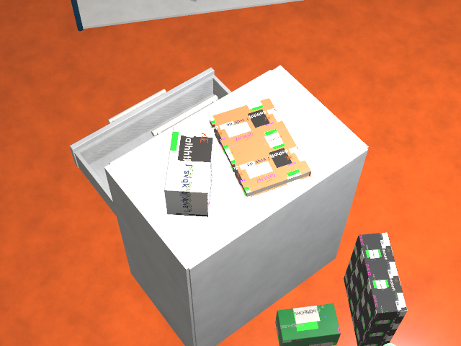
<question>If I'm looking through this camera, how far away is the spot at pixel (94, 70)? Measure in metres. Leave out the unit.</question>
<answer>1.88</answer>
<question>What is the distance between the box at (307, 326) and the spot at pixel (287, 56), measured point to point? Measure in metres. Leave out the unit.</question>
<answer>0.82</answer>
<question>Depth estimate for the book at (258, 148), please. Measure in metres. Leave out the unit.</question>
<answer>1.20</answer>
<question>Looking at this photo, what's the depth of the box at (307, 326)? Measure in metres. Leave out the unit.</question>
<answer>1.41</answer>
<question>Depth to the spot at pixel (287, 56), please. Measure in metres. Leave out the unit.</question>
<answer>1.92</answer>
